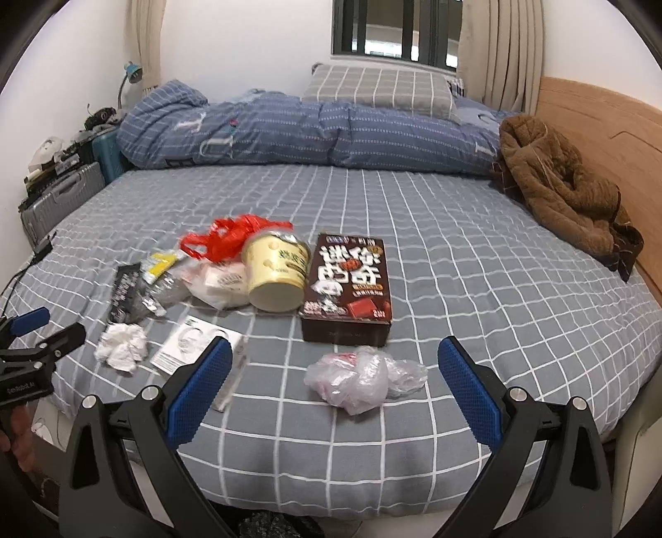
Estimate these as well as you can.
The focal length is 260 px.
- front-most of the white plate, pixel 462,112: not in the image
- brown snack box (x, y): 348,290
